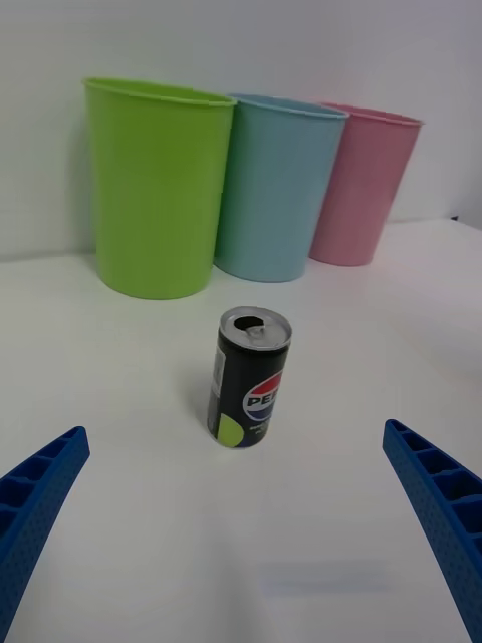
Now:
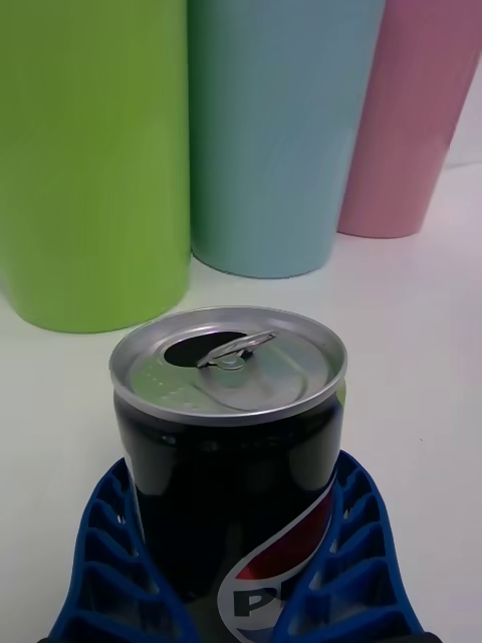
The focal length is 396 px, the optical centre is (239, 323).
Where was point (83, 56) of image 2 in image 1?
[180, 158]
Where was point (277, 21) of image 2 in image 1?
[279, 139]
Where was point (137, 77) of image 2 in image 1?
[203, 167]
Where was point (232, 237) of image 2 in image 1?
[241, 254]
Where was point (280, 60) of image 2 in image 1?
[279, 158]
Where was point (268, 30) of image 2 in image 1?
[274, 143]
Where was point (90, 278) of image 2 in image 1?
[159, 268]
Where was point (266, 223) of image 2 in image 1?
[263, 247]
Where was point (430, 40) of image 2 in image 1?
[373, 147]
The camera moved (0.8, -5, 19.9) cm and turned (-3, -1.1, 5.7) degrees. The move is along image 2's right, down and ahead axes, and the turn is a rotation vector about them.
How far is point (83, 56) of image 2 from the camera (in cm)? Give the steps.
In image 1: (180, 158)
Lens distortion: small
Without the rotation = (180, 158) rotated by (3, 1.1, -5.7) degrees = (169, 140)
Disparity in x = 169 − 83 = 86 px
Pixels from centre = 169 − 239 = -70 px
Depth = (focal length × move right − pixels from centre × move ahead) / disparity = (396 × 0.8 − (-70) × 19.9) / 86 = (316.8 − (-1393)) / 86 = 1709.8 / 86 = 19.9 cm
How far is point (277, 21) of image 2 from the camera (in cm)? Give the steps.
In image 1: (279, 139)
Lens distortion: small
Without the rotation = (279, 139) rotated by (3, 1.1, -5.7) degrees = (268, 109)
Disparity in y = 109 − 21 = 88 px
Pixels from centre = 109 − 323 = -214 px
Depth = (focal length × move down − pixels from centre × move ahead) / disparity = (396 × (-5) − (-214) × 19.9) / 88 = (-1980 − (-4258.6)) / 88 = 2278.6 / 88 = 25.9 cm
